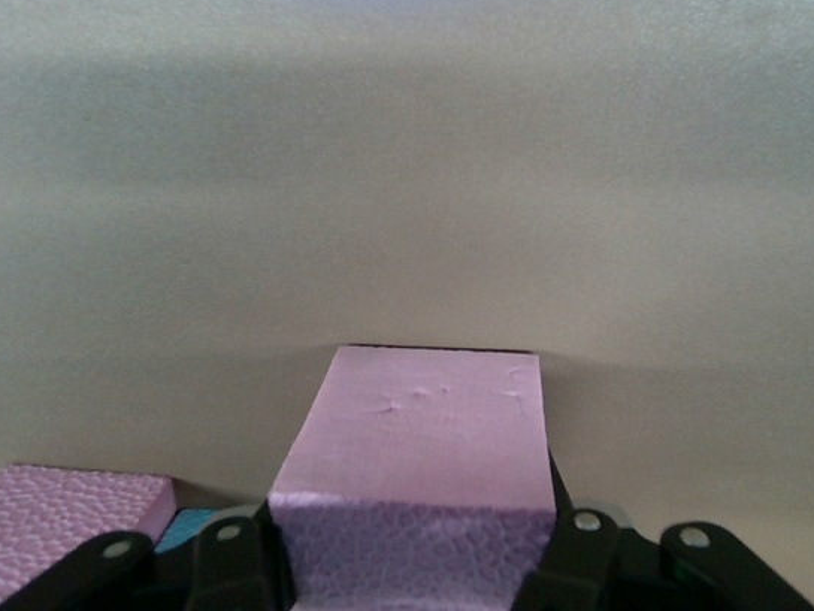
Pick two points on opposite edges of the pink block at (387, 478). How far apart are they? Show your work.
Physical size ≈ 5.7 cm
Edges: (277, 478), (550, 478)
Size in the image = 550 - 277 = 273 px
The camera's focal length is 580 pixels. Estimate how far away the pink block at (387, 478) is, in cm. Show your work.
Depth = focal length * physical size / size in the image = 580 * 5.7 / 273 = 12.1 cm
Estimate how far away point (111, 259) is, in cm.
16.8
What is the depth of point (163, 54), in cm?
14.7
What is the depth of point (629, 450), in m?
0.184
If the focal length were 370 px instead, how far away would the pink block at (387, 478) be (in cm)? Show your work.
Depth = focal length * physical size / size in the image = 370 * 5.7 / 273 = 7.7 cm
